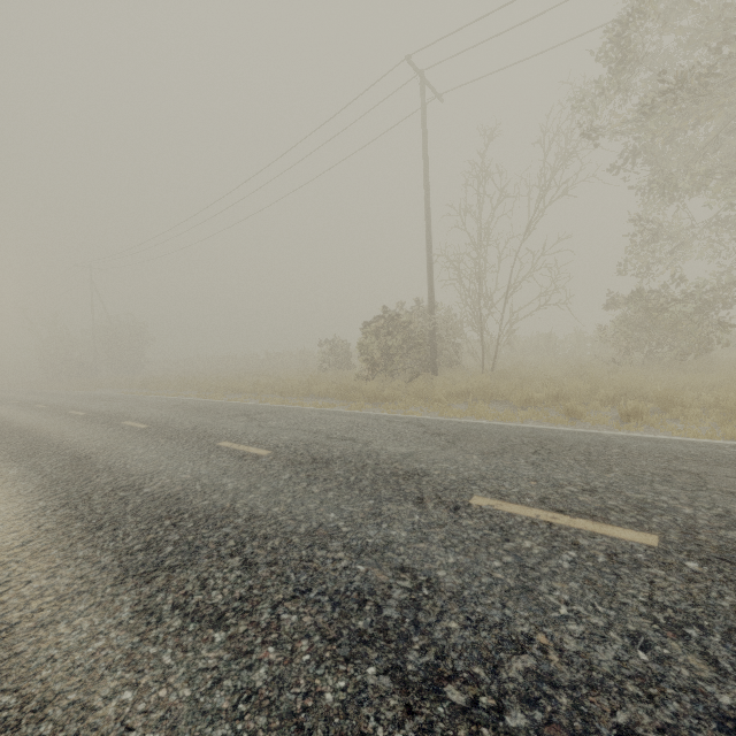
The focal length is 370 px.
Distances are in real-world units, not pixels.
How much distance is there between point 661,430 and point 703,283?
644cm

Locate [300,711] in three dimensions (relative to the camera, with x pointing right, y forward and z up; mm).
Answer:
(-330, 1803, -1682)

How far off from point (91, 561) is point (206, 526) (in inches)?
37.8

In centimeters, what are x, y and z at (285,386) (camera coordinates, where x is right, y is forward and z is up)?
(-363, 1623, -84)

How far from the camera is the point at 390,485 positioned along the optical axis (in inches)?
169

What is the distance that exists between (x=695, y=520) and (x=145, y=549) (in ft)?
15.9

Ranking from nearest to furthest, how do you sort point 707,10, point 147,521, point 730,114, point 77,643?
point 77,643 → point 147,521 → point 707,10 → point 730,114

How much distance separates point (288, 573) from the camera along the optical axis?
286 centimetres

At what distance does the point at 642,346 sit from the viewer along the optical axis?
1400 centimetres

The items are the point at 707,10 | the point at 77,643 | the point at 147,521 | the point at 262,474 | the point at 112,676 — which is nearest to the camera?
the point at 112,676

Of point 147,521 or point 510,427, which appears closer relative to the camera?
point 147,521

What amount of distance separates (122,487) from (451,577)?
4691mm

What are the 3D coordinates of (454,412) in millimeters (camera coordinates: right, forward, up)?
(2042, 8656, -1041)

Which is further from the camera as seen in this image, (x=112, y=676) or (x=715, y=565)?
(x=715, y=565)

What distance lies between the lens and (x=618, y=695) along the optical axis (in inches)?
67.6

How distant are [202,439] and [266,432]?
3.99 ft

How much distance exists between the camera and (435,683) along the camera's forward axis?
1.87 metres

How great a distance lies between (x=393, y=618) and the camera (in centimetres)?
231

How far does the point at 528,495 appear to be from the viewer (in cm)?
378

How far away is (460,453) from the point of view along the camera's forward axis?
5.26m

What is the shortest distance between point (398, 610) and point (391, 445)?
3565 mm

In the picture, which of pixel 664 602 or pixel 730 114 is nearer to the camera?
pixel 664 602

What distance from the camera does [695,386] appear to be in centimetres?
886
